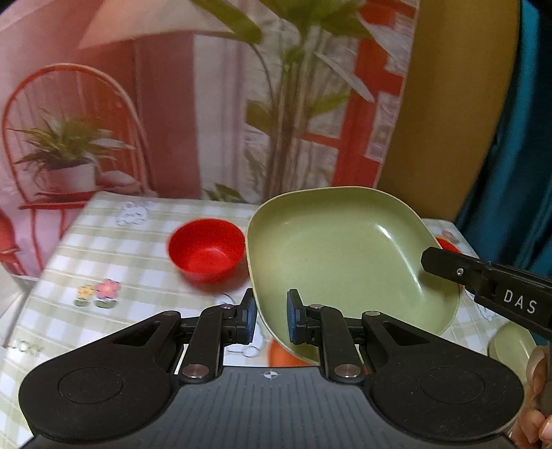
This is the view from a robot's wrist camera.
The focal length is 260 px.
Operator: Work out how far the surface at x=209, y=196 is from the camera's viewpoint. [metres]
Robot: 0.560 m.
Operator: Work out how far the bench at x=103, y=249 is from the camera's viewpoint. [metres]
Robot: 0.373 m.
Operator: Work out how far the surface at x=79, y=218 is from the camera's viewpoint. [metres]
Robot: 0.423 m.
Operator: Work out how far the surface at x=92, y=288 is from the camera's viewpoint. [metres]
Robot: 0.309 m.
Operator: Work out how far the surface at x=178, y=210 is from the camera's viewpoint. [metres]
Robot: 0.479 m.
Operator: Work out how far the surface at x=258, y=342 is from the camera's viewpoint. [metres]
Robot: 0.293 m.
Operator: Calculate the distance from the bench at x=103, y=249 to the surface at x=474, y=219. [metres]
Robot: 0.845 m.
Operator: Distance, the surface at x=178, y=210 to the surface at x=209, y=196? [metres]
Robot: 0.099 m.
